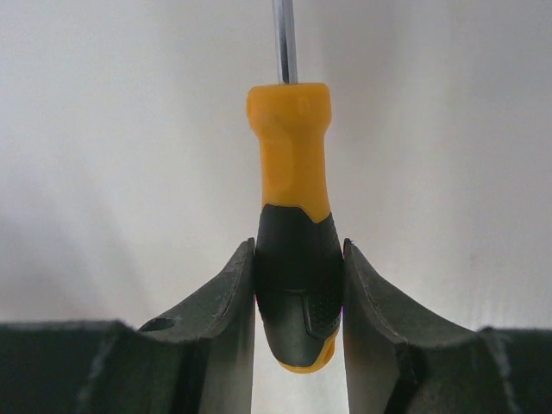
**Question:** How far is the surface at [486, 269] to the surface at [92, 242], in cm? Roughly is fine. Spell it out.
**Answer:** twenty-seven centimetres

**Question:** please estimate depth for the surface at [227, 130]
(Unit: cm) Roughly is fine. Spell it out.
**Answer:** twenty centimetres

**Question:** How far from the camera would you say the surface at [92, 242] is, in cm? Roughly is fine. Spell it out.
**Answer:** twenty-nine centimetres

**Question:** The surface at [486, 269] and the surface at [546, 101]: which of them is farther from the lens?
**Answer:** the surface at [486, 269]

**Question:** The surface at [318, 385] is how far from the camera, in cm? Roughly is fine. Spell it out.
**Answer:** twenty-seven centimetres

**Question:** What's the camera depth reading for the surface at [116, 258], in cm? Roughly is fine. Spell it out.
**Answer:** twenty-nine centimetres

